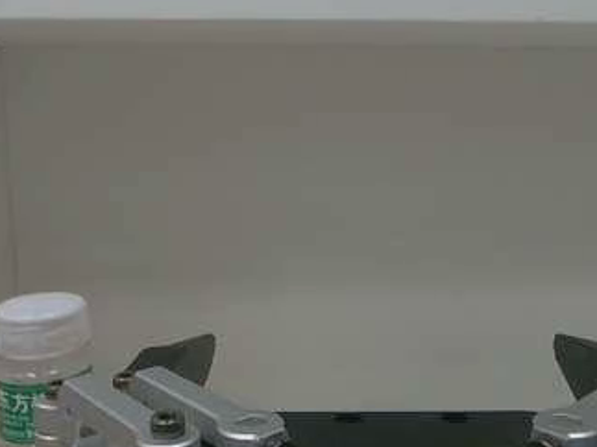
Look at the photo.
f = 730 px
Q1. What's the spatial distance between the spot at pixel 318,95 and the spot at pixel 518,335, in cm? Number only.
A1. 25.6

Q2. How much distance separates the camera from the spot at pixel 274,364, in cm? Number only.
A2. 59.1

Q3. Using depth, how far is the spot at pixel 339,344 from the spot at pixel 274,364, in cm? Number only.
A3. 5.4

